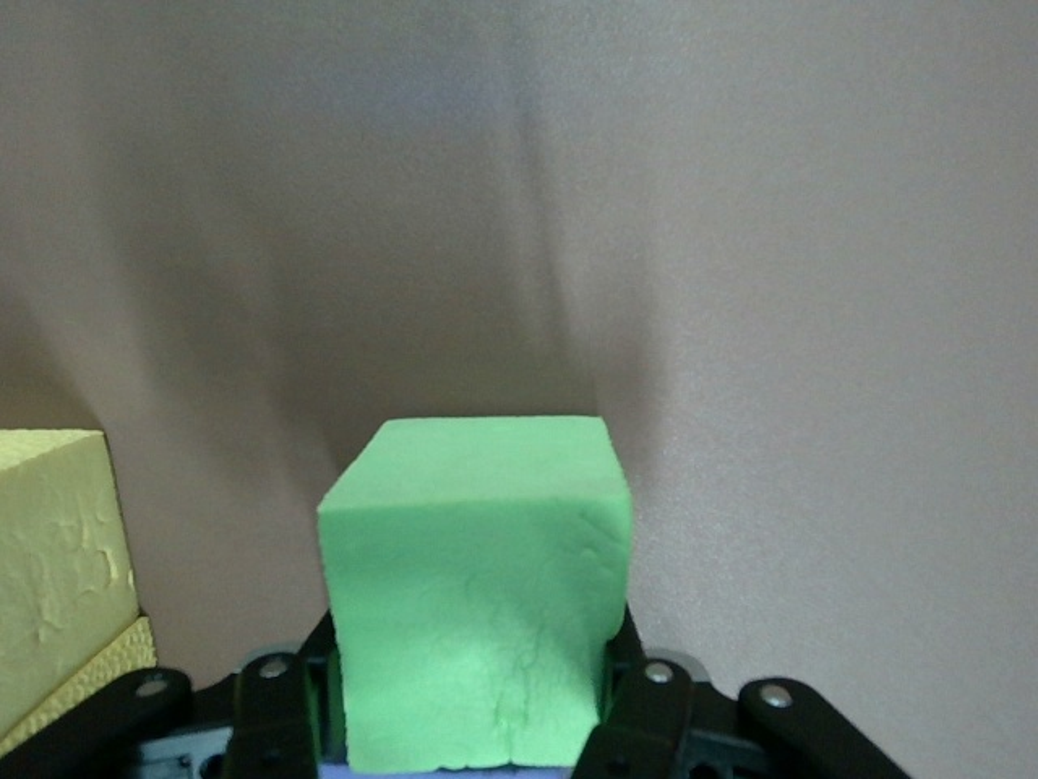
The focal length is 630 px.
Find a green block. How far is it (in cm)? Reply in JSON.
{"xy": [477, 534], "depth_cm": 11.8}
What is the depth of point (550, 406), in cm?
17.6
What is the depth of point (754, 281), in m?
0.166
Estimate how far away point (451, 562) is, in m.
0.119
